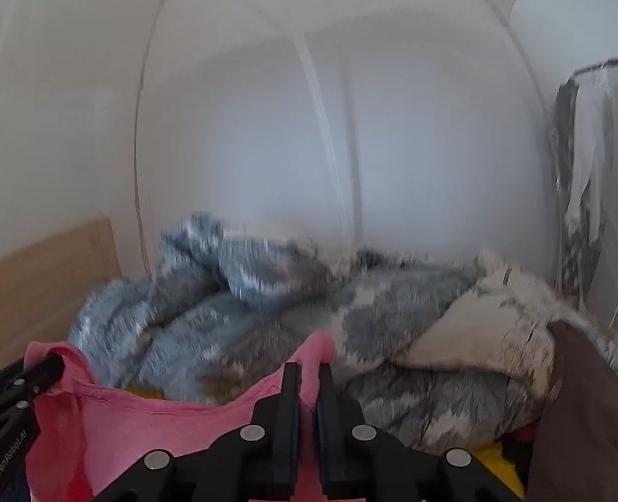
What is the direct line distance between the surface at x=204, y=184 and the surface at x=408, y=379?
A) 1.44 m
B) 2.11 m
C) 0.99 m
C) 0.99 m
Please identify which of the surface at x=519, y=443 and the surface at x=195, y=187 is nearest the camera.
A) the surface at x=519, y=443
B) the surface at x=195, y=187
A) the surface at x=519, y=443
depth of the surface at x=356, y=154
A) 1.03 m
B) 0.68 m
C) 0.30 m
D) 0.45 m
A) 1.03 m
Find which of the surface at x=201, y=77 and the surface at x=204, y=184 lies farther from the camera.
A) the surface at x=204, y=184
B) the surface at x=201, y=77
A) the surface at x=204, y=184
the depth at the surface at x=408, y=379?
A) 0.94 m
B) 0.50 m
B) 0.50 m
How far away from the viewer does the surface at x=530, y=156 sit?
A) 2.88 m
B) 1.61 m
C) 0.90 m
C) 0.90 m
Let me check the distance from the surface at x=201, y=77 to the surface at x=356, y=154.
A) 0.63 m
B) 0.94 m
A) 0.63 m
